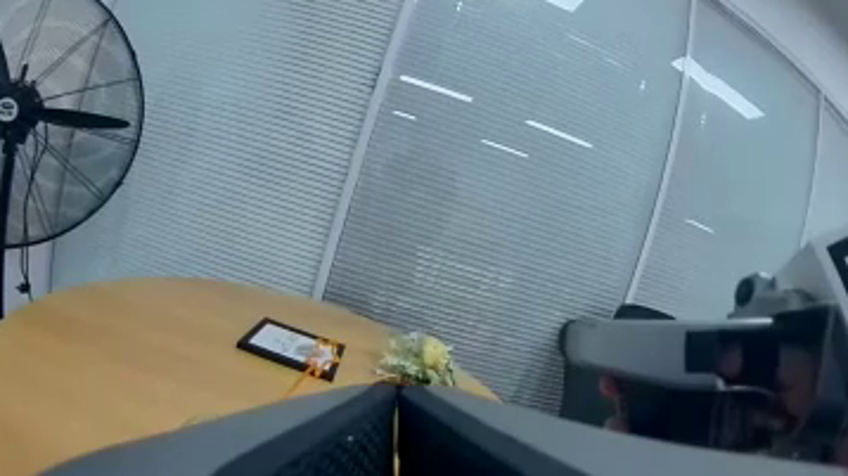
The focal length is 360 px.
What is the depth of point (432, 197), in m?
1.146
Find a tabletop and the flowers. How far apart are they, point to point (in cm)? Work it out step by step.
Tabletop: pixel (79, 370), depth ≈ 40.4 cm
Flowers: pixel (418, 361), depth ≈ 73.1 cm
Difference in the image plane ≈ 52.5 cm
Depth difference = 73.1 - 40.4 = 32.7 cm
Straight-line distance = √(difference in the image plane² + depth difference²) = √(52.5² + 32.7²) = 61.9 cm
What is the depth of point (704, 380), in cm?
11.9
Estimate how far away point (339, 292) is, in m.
1.157
